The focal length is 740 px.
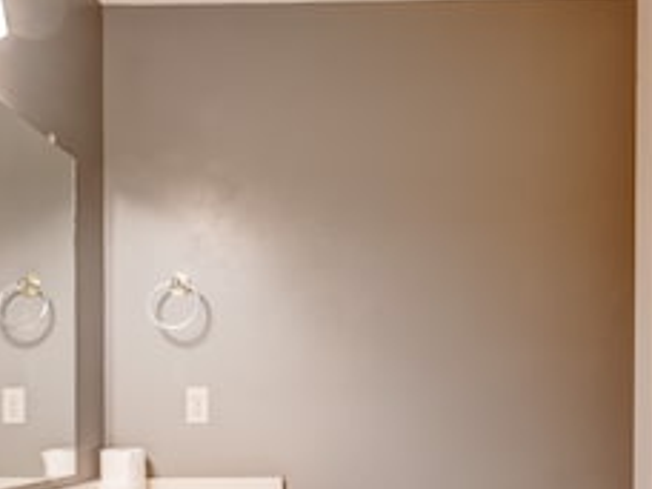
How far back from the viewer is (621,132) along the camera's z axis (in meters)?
2.43

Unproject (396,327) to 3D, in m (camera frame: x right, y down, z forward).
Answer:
(0.23, 0.28, 2.39)

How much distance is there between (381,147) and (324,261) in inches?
16.3

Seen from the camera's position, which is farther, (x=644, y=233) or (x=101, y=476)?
(x=101, y=476)

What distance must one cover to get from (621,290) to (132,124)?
5.49ft

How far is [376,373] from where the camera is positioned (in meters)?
2.37

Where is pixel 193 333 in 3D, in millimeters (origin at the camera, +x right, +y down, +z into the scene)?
(-424, 304, 2445)

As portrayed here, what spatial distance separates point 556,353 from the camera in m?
2.32

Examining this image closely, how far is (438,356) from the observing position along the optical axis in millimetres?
2356

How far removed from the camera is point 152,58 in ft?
8.62

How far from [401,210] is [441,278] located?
0.85 ft

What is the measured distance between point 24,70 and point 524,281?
155 centimetres

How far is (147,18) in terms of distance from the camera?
265 centimetres

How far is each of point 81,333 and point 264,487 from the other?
2.40 feet

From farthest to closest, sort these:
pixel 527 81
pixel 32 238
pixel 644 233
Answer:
pixel 527 81
pixel 32 238
pixel 644 233

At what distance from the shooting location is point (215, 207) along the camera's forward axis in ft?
8.24

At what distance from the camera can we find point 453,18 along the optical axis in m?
2.56

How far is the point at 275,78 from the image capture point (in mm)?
2581

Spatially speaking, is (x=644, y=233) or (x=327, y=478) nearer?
(x=644, y=233)

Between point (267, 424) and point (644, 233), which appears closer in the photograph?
point (644, 233)

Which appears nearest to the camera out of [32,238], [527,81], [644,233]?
[644,233]

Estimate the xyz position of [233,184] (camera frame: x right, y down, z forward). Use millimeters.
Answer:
(-291, -173, 2522)

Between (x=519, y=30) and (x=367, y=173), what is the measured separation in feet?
2.21
